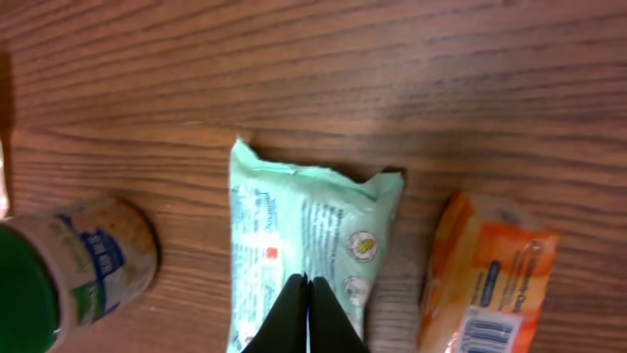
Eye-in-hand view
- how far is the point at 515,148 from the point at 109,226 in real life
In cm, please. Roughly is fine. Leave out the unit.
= 20
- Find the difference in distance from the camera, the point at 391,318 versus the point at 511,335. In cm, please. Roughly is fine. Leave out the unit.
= 6
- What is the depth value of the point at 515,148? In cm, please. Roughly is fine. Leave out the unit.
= 13
